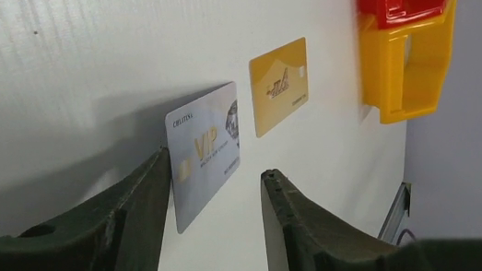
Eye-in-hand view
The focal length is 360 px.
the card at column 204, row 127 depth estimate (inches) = 7
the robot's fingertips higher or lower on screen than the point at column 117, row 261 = higher
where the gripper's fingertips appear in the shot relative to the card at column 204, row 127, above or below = below
